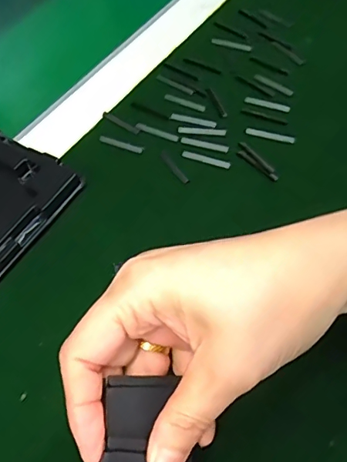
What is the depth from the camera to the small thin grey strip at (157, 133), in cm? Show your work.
Edge pixels: (135, 125), (178, 139)
True size across the view: about 3.5 cm
Apparent size = sqrt((178 - 135)^2 + (139 - 125)^2) = 45 px
Focal length: about 480 px
Distance from the camera = focal length * true size / apparent size = 480 * 3.5 / 45 = 37.3 cm
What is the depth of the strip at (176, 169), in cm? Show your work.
Edge pixels: (160, 151), (186, 183)
True size across the view: about 2.9 cm
Apparent size = sqrt((186 - 160)^2 + (183 - 151)^2) = 41 px
Distance from the camera = focal length * true size / apparent size = 480 * 2.9 / 41 = 34.0 cm
